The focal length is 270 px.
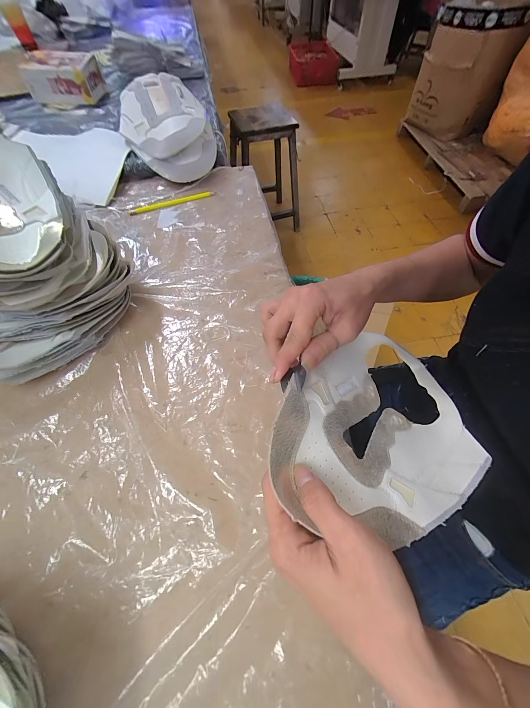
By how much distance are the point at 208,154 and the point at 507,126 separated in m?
1.871

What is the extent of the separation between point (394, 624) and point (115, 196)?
2.335ft

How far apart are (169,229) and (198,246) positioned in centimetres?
7.8

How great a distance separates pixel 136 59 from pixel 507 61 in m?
1.896

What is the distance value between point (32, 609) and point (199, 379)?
9.71 inches

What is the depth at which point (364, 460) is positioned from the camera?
0.735ft

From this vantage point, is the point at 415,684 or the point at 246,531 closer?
the point at 415,684

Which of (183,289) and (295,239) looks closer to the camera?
(183,289)

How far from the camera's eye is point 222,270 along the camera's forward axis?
16.93 inches

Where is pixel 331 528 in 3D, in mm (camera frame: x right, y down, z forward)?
(38, 99, 156)

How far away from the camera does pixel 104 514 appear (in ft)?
0.901

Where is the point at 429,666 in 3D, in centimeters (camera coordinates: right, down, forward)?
(8.0, 15.2, 13.4)

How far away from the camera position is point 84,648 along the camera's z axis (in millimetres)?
225

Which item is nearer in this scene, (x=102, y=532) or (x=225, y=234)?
(x=102, y=532)

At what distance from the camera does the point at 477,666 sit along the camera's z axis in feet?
0.525

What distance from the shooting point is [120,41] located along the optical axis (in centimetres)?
77.9

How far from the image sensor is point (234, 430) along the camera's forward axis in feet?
1.031

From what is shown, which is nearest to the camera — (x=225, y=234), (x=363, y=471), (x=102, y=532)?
(x=363, y=471)

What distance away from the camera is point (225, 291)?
0.411 metres

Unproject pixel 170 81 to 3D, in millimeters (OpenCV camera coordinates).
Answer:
(-194, -561, 567)

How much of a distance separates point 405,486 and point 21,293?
1.446 feet

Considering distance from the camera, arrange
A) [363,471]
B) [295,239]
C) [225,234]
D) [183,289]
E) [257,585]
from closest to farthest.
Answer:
[363,471] → [257,585] → [183,289] → [225,234] → [295,239]

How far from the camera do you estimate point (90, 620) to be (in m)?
0.235
